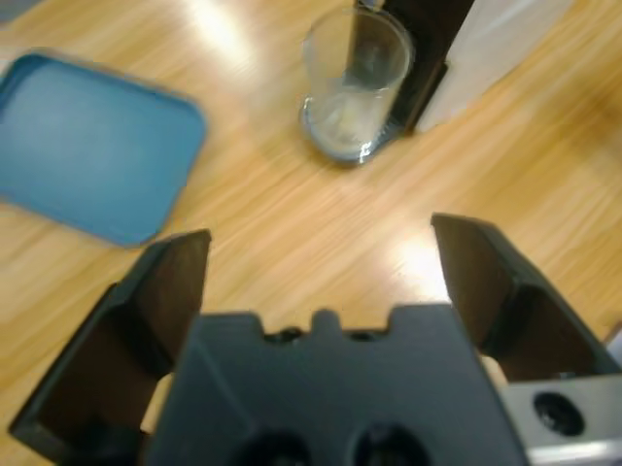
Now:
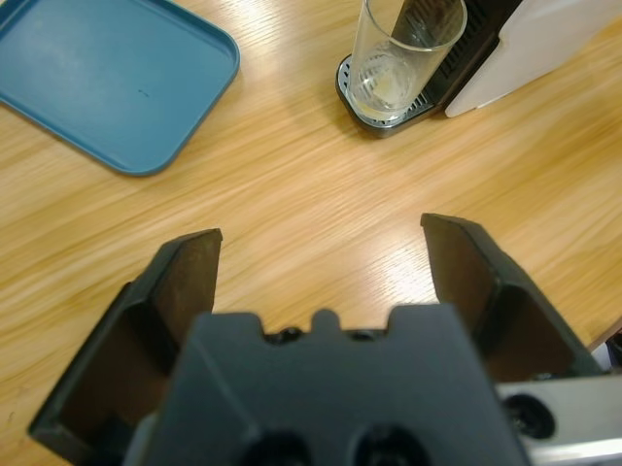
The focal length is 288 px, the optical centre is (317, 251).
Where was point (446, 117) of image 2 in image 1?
[418, 133]
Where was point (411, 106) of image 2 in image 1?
[381, 130]
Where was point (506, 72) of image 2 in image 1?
[468, 82]
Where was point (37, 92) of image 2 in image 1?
[32, 183]
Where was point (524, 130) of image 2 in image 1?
[501, 129]
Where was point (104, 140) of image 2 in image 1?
[99, 217]
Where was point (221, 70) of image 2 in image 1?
[196, 131]
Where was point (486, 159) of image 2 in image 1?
[466, 166]
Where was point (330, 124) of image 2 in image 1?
[307, 162]
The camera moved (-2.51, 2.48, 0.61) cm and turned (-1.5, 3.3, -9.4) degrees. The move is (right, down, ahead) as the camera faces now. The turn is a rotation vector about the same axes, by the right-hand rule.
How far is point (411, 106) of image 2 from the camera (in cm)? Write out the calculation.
Match in image 1: (381, 130)
Lens distortion: small
Corrected for the turn = (381, 130) rotated by (1.5, -3.3, 9.4) degrees = (384, 133)
Shift in x = 384 − 411 = -27 px
Pixels from centre = 384 − 317 = 67 px
Depth = (focal length × move right − pixels from centre × move ahead) ÷ shift = (288 × (-2.51) − 67 × 0.61) ÷ (-27) = (-722.88 − 40.87) ÷ (-27) = -763.75 ÷ (-27) = 28.3 cm
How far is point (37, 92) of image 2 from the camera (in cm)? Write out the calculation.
Match in image 1: (32, 183)
Lens distortion: too large to triangulate
Estimated depth ≈ 25.6 cm
